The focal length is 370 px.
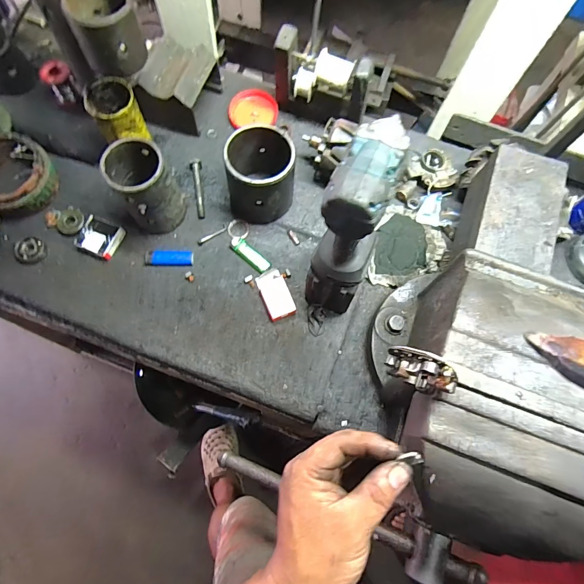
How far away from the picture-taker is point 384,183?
35.2cm

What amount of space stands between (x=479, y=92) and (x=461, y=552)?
98.5 cm

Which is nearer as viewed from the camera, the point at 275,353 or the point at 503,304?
the point at 503,304

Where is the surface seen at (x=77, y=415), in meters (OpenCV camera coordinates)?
(-0.786, 0.453, 1.327)

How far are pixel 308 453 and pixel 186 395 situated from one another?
0.876 metres

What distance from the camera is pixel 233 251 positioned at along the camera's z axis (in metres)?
0.637

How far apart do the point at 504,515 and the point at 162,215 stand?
0.575m

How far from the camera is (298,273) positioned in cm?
63.4

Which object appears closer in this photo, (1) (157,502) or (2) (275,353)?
(2) (275,353)

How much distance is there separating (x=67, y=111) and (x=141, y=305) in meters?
0.426

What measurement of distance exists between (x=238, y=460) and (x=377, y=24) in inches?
101.82

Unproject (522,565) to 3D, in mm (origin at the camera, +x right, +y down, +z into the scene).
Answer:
(450, 535, 709)

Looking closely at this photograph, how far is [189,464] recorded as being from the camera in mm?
1297

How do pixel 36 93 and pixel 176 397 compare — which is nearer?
pixel 36 93

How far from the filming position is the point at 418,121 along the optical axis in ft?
3.630

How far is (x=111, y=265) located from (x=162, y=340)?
16.4 cm

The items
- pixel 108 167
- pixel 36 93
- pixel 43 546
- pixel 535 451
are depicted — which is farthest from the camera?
pixel 43 546

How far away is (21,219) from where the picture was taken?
2.093ft

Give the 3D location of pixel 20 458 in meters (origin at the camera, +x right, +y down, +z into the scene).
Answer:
(-0.927, 0.570, 1.230)

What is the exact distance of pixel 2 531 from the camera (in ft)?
3.732

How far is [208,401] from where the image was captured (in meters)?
1.139

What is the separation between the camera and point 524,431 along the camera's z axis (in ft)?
0.983

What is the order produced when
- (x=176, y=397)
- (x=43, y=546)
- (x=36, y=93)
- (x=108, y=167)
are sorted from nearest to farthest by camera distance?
(x=108, y=167) → (x=36, y=93) → (x=176, y=397) → (x=43, y=546)
